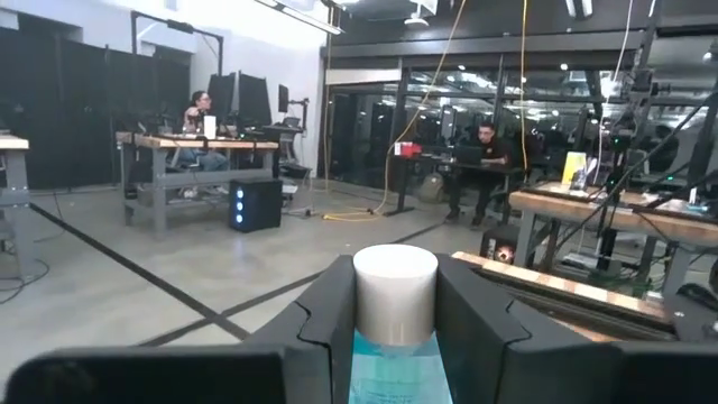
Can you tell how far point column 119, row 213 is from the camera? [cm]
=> 369.0 centimeters
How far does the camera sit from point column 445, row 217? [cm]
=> 450.8 centimeters
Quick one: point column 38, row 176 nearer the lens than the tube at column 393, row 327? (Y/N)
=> N
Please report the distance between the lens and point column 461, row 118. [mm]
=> 4426 millimeters
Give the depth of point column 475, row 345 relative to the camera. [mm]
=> 71 millimeters
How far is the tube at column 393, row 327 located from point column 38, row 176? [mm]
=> 5021 millimeters
